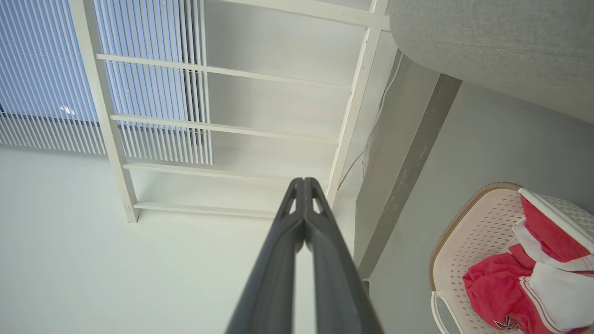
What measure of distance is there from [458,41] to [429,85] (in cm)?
47.4

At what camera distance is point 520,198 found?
0.35m

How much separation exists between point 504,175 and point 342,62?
0.71 m

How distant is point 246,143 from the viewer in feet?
3.60

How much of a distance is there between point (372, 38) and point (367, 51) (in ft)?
0.12

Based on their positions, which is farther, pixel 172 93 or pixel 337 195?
pixel 337 195

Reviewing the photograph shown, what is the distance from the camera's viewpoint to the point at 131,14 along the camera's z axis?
2.240ft

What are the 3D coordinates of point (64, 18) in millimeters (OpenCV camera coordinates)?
(-872, -555, 783)

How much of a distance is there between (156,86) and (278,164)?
60.9cm

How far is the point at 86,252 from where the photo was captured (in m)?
0.93

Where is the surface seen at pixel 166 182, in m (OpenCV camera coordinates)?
(-0.602, 0.072, 1.036)

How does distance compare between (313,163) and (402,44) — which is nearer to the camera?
(402,44)

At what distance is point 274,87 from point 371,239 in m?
0.76

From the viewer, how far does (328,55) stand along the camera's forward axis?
938 mm

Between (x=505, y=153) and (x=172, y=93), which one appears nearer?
(x=505, y=153)

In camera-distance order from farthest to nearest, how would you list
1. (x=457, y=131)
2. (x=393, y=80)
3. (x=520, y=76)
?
(x=393, y=80) > (x=457, y=131) > (x=520, y=76)

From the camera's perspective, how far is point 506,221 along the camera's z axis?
0.41 m

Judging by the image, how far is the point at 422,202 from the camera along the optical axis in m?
0.73

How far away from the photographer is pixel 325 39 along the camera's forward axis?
0.91m

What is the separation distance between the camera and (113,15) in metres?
0.68

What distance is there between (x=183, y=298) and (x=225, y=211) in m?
0.39

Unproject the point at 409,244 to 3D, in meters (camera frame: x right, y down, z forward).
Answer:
(0.388, 0.270, 0.777)

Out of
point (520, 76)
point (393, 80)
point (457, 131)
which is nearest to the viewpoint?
point (520, 76)
